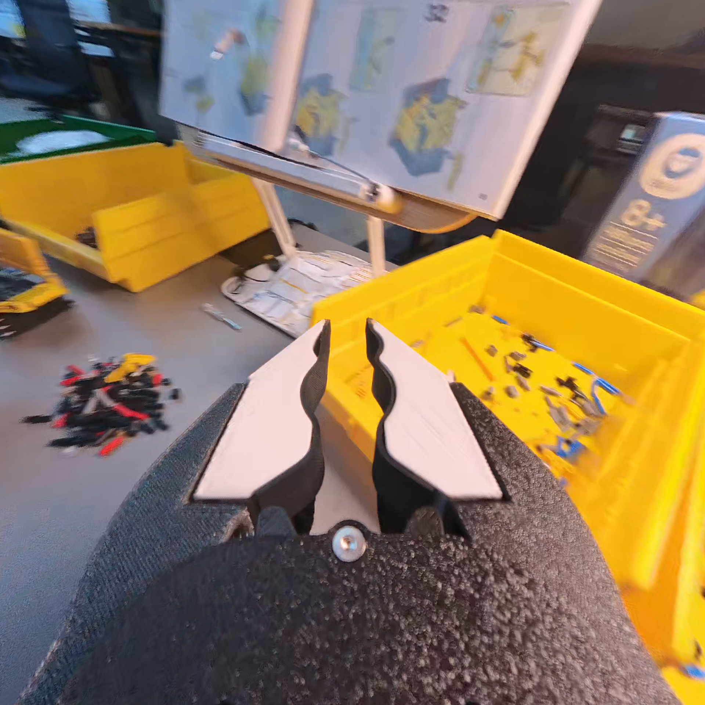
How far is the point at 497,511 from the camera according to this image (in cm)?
6.0

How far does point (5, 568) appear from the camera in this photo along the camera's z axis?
176mm

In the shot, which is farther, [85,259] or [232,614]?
[85,259]

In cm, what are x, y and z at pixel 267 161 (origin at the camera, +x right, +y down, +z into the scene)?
(-7.2, -16.1, 25.0)

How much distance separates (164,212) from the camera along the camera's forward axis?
1.166 feet

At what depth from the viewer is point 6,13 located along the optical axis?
2941mm

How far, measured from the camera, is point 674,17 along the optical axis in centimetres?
90.7

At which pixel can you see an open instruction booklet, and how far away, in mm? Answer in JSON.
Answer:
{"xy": [381, 95], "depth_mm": 206}

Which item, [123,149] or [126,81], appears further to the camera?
[126,81]

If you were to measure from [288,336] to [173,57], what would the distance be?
0.302m

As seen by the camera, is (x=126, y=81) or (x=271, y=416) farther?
(x=126, y=81)

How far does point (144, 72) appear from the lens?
400.1 centimetres

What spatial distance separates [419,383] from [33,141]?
2.630 feet

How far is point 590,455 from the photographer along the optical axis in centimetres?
23.7

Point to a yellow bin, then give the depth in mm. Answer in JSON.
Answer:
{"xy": [419, 290], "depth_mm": 296}

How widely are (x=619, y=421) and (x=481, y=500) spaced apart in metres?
0.266

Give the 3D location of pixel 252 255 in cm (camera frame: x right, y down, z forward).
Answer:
(-15.8, -15.5, 47.0)

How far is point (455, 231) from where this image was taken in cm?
233.0

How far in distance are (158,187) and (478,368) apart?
1.992 ft
